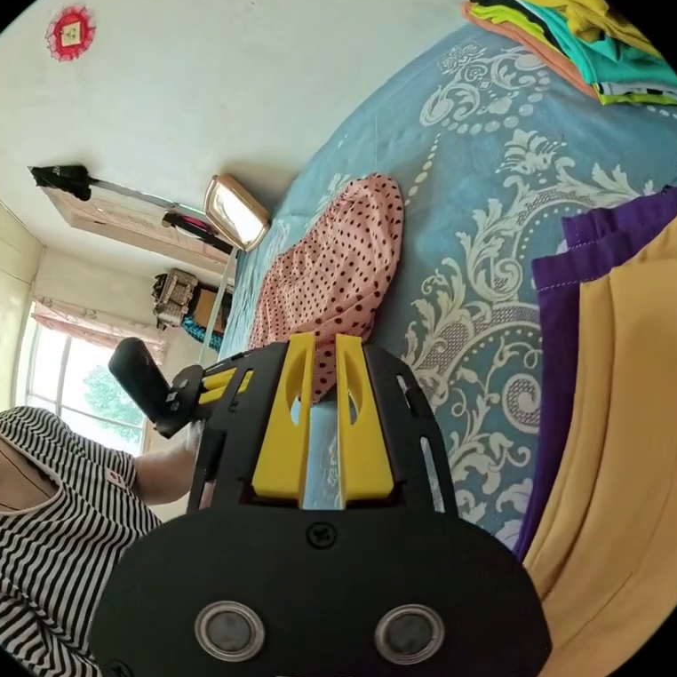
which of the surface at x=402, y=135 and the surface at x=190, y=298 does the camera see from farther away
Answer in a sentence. My answer is the surface at x=190, y=298.
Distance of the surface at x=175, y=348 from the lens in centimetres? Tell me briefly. Roughly 277.4 centimetres from the viewpoint.
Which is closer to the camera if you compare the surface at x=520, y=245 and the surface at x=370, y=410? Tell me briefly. The surface at x=370, y=410, it seems.
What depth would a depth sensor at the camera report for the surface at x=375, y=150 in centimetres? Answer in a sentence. It's 38.3 centimetres away.
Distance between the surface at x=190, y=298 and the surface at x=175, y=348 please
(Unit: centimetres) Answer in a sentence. My estimate is 99.0 centimetres.
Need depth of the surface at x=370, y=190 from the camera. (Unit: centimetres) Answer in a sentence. The surface at x=370, y=190 sits about 29.7 centimetres away.
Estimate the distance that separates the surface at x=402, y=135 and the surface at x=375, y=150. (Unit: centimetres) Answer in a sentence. My estimate is 7.5 centimetres.
